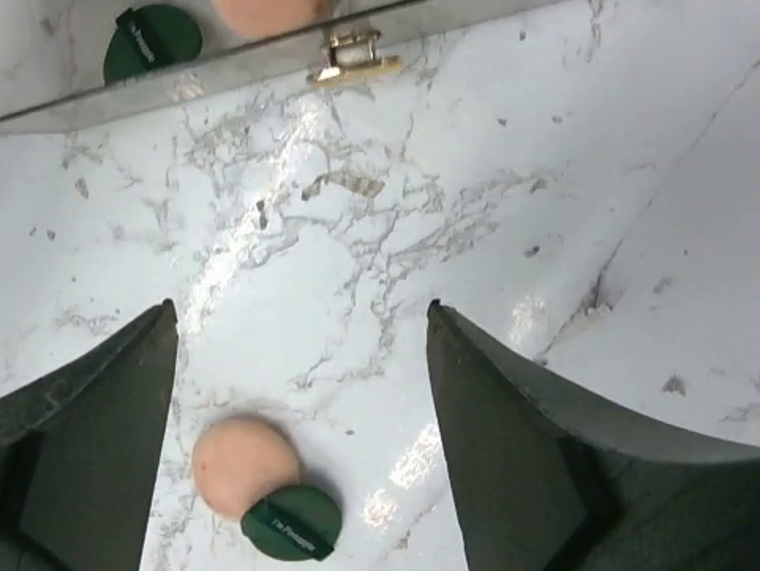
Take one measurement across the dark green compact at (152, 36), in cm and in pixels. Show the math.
Physical size ≈ 4.6 cm
Edge pixels: (107, 49), (197, 24)
Size in the image = √((197 − 107)² + (49 − 24)²) = 93 px
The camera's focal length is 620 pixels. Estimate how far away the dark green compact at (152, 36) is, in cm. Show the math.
Depth = focal length × physical size / size in the image = 620 × 4.6 / 93 = 30.7 cm
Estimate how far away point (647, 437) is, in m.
0.07
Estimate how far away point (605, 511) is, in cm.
6.2
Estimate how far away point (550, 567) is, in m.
0.08
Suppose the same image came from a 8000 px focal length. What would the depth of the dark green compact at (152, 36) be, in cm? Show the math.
Depth = focal length × physical size / size in the image = 8000 × 4.6 / 93 = 395.7 cm
